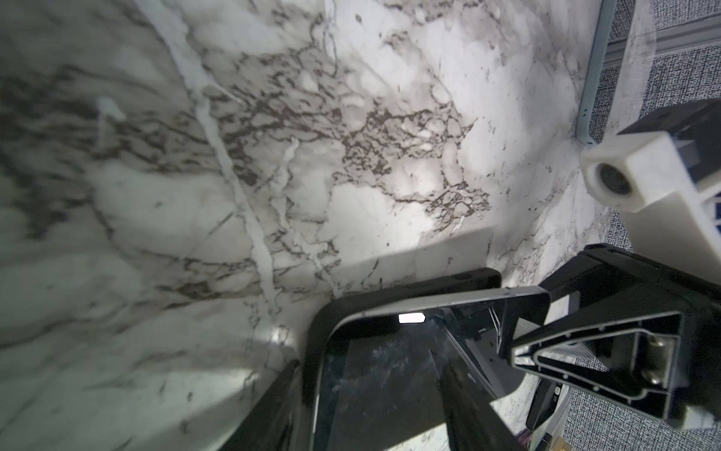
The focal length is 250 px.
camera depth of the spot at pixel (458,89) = 127mm
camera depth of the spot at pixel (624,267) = 153mm
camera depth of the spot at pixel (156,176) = 61mm
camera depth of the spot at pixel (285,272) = 87mm
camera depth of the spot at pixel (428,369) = 117mm
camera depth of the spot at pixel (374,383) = 102mm
